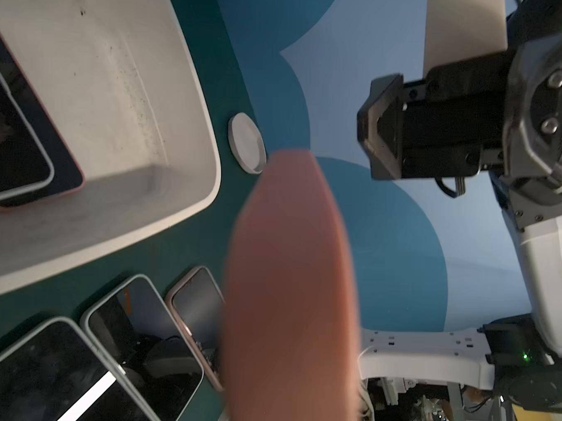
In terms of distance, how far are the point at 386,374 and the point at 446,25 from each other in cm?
40.7

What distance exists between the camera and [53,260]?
0.584 feet

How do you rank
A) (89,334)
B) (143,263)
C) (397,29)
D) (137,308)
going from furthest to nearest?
(397,29)
(143,263)
(137,308)
(89,334)

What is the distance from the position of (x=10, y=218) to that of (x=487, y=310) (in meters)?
0.88

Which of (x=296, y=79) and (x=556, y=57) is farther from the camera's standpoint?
(x=296, y=79)

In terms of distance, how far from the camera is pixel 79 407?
8.98 inches

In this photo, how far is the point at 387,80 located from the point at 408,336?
1.213ft

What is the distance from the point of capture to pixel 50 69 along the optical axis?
0.28 metres

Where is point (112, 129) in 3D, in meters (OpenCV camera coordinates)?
(-0.178, -0.079, 0.318)

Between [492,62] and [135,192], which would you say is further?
[135,192]

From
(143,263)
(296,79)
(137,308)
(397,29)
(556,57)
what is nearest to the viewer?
(556,57)

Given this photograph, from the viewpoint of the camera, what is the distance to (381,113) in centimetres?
17.5

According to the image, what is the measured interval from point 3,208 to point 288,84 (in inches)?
20.49

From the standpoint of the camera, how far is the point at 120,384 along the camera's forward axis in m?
0.26

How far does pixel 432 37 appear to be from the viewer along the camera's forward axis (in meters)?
0.18

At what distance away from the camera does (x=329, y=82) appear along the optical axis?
0.60 meters

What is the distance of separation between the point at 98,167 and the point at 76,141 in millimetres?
27

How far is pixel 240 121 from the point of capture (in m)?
0.55

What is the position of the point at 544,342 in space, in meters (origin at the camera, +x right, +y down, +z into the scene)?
(0.312, 0.145, 0.295)

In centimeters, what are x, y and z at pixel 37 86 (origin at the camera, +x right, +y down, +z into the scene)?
(-20.8, -9.9, 26.4)

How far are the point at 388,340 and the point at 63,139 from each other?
1.508 ft

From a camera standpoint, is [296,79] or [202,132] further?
[296,79]

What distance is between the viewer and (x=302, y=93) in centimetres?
61.9
